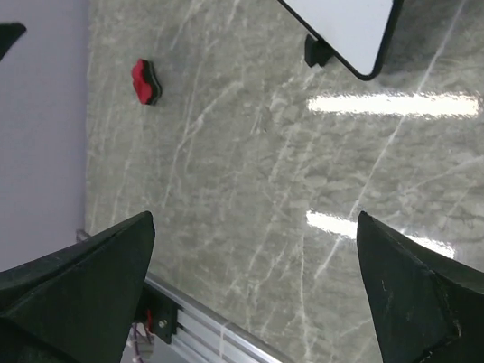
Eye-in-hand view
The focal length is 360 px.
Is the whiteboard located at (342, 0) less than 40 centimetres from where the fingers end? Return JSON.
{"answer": true}
